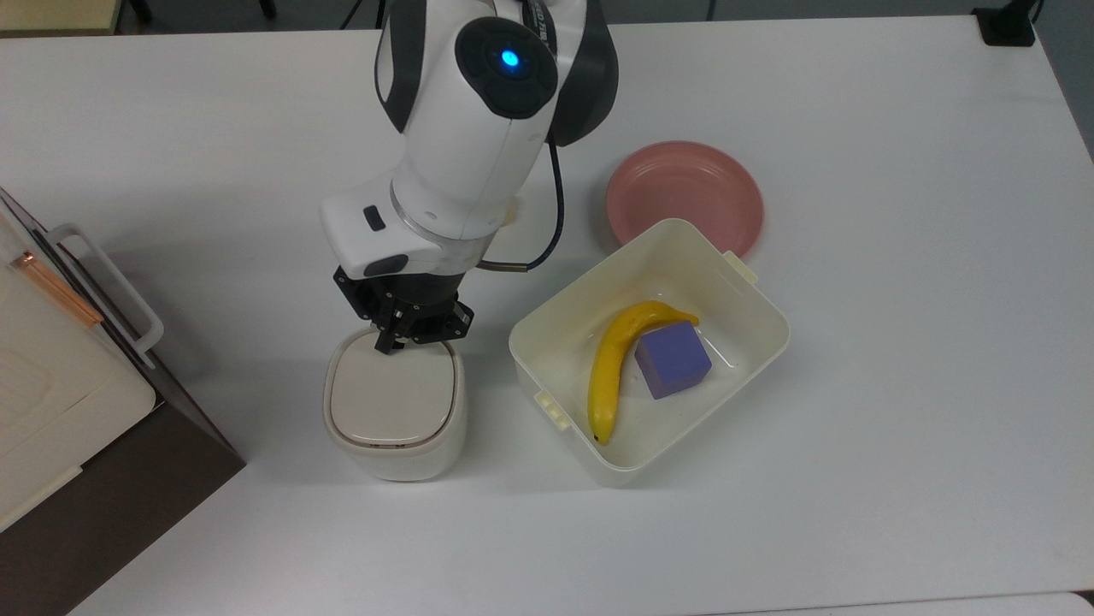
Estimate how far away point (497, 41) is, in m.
0.46
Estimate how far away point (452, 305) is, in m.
0.65
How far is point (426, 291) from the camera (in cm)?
60.1
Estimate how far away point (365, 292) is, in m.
0.68
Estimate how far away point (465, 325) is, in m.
0.67
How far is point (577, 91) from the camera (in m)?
0.56
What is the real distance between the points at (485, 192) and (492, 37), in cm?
9.6
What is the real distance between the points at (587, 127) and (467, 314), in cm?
20.2
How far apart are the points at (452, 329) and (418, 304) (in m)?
0.06
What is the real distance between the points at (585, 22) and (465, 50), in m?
0.15
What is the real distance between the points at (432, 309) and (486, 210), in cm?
16.2
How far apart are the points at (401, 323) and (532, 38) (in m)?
0.29
